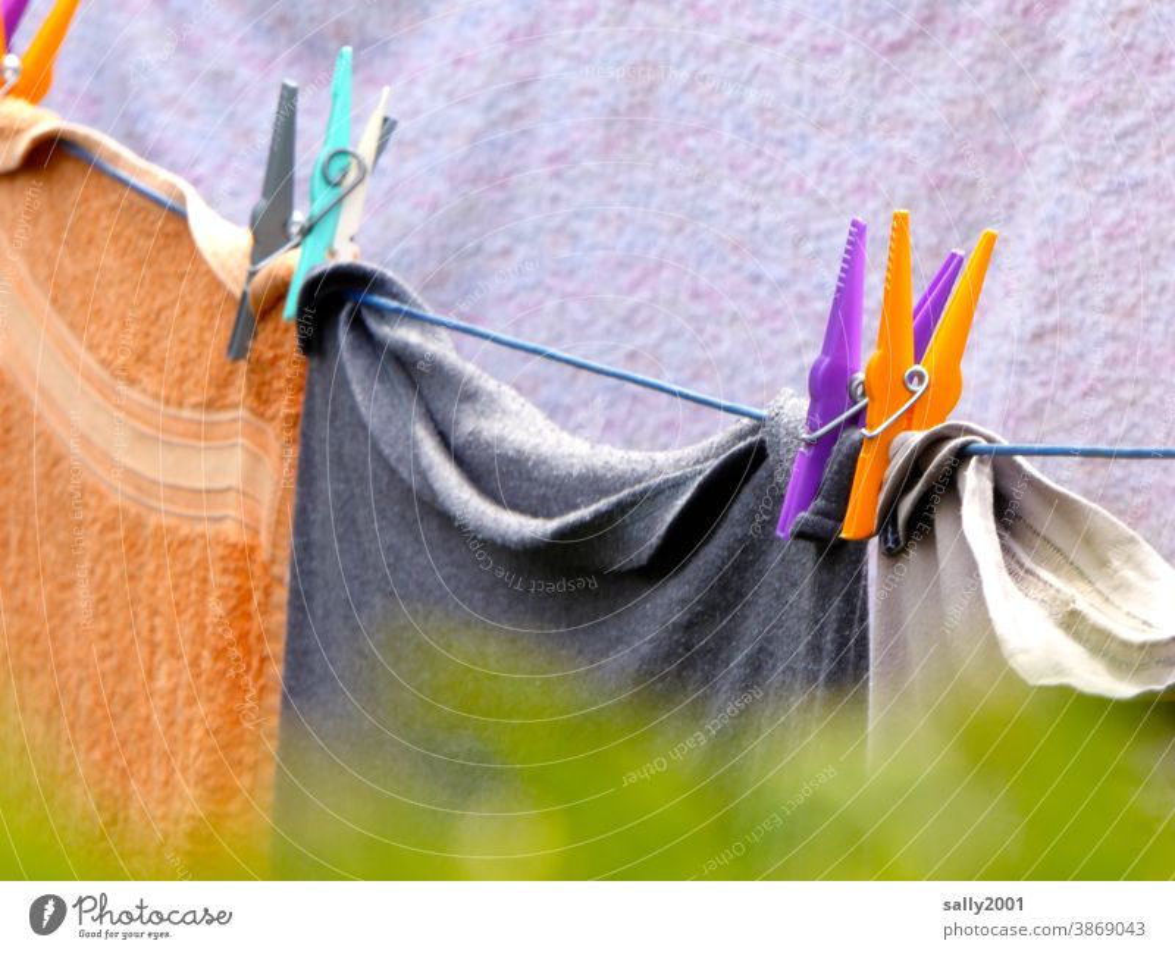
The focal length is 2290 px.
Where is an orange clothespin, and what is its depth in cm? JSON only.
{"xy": [908, 378], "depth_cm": 49.1}
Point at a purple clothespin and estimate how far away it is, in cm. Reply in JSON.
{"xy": [829, 381], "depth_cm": 49.6}
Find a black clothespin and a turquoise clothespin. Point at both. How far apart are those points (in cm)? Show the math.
Black clothespin: at (269, 212), depth ≈ 60.1 cm
Turquoise clothespin: at (325, 182), depth ≈ 60.3 cm
Offset in the image plane ≈ 1.7 cm
Depth offset = 60.3 - 60.1 = 0.2 cm
Straight-line distance = √(offset in the image plane² + depth offset²) = √(1.7² + 0.2²) = 1.7 cm
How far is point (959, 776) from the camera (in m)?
0.479
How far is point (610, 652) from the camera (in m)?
0.561
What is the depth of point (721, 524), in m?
0.533
